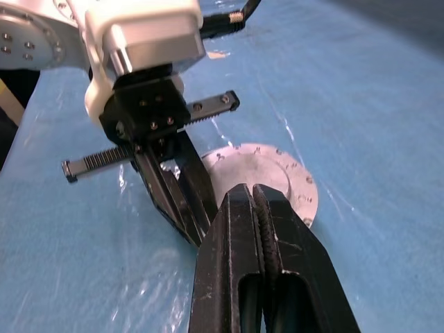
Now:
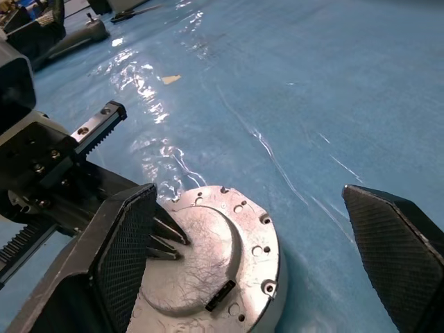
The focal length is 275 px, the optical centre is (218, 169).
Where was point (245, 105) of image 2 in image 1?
[278, 96]
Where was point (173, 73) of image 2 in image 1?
[218, 50]
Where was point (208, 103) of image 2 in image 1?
[246, 85]
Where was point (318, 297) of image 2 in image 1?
hidden
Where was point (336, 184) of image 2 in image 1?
[337, 173]
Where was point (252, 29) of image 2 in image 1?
[296, 34]
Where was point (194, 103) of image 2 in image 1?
[234, 82]
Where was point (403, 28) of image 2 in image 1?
[420, 74]
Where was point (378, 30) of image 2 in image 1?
[400, 70]
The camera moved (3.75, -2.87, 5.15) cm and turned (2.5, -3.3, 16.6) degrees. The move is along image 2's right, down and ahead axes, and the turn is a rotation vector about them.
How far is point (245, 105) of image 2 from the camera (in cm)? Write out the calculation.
Same point in image 1: (278, 96)
Lens distortion: small
Without the rotation = (278, 96) rotated by (-2.5, 3.3, -16.6) degrees = (272, 91)
Shift in x = 272 - 245 = 27 px
Pixels from centre = 272 - 218 = 54 px
Depth = (focal length * move right - pixels from centre * move ahead) / shift = (275 * 3.75 - 54 * 5.15) / 27 = (1031.25 - 278.1) / 27 = 753.15 / 27 = 27.9 cm
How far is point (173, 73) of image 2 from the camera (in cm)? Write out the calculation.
Same point in image 1: (218, 50)
Lens distortion: small
Without the rotation = (218, 50) rotated by (-2.5, 3.3, -16.6) degrees = (202, 67)
Shift in x = 202 - 173 = 29 px
Pixels from centre = 202 - 218 = -16 px
Depth = (focal length * move right - pixels from centre * move ahead) / shift = (275 * 3.75 - (-16) * 5.15) / 29 = (1031.25 - (-82.4)) / 29 = 1113.65 / 29 = 38.4 cm
